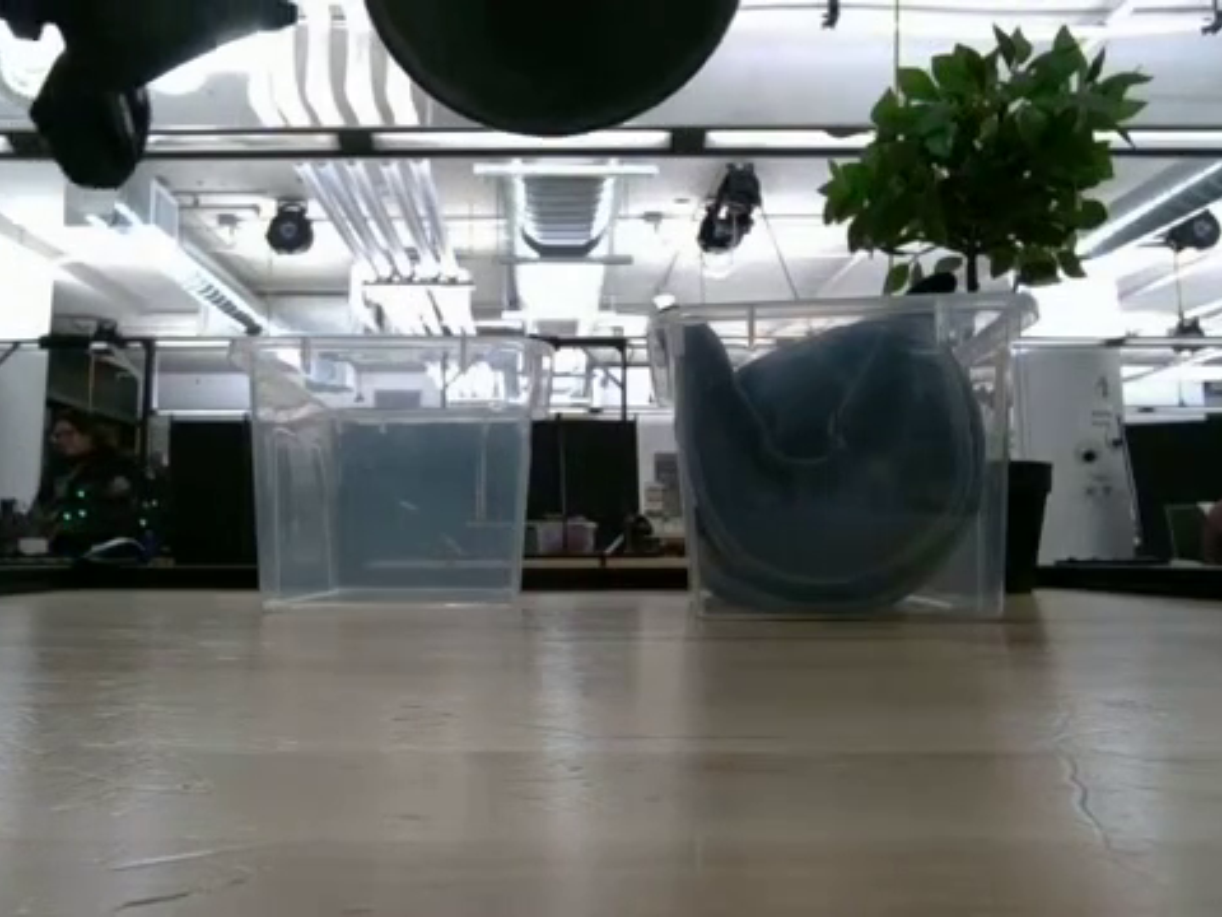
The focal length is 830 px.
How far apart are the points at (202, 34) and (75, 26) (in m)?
0.050
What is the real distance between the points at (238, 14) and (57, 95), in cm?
8.5
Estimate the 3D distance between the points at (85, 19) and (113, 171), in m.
0.061
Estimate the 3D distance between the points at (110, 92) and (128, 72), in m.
0.020
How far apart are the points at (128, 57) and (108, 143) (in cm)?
4.2
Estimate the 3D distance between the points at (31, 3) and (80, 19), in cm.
2.5
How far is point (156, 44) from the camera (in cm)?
33.5
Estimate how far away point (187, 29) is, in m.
0.336
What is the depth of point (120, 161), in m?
0.368
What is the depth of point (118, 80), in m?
0.339
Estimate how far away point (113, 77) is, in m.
0.346
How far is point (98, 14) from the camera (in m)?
0.339
